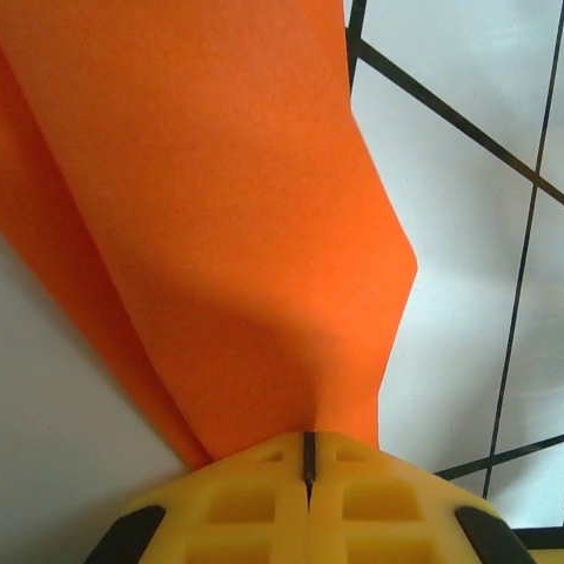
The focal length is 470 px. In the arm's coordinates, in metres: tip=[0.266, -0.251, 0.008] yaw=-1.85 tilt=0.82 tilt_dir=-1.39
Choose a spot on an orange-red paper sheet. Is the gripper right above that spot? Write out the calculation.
Orange-red paper sheet: pixel (165, 153)
Going straight down, the gripper lands at: (298, 448)
Gap right in the image ~ -0.029 m
Gap up in the image ~ 0.056 m
Image right, in the arm's axes = (cos(yaw), sin(yaw)) = (cos(-1.85), sin(-1.85)) = (-0.276, -0.961)
Image up, in the arm's axes = (-sin(yaw), cos(yaw)) = (0.961, -0.276)
Move = gap right * image right + gap up * image up = -0.029 * (-0.276, -0.961) + 0.056 * (0.961, -0.276) = (0.062, 0.012) m
Target = tip + move = (0.266, -0.251) + (0.062, 0.012) = (0.328, -0.239) m
Distance to move = sqrt(0.062**2 + 0.012**2) = 0.063 m
Lined up (within 0.02 m)? 0.063 >= 0.02, so no
